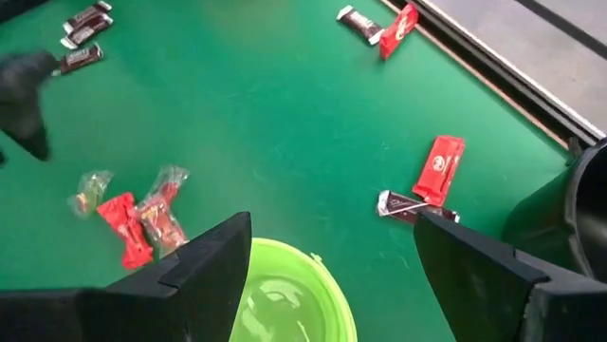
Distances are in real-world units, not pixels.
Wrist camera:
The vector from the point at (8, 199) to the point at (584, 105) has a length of 186.5 centimeters.
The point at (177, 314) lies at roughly 5.7 centimeters from the camera.
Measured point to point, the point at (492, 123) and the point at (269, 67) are 29.9 centimeters apart.
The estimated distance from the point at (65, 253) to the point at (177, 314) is 39.3 centimeters.
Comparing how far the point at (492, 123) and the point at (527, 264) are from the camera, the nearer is the point at (527, 264).
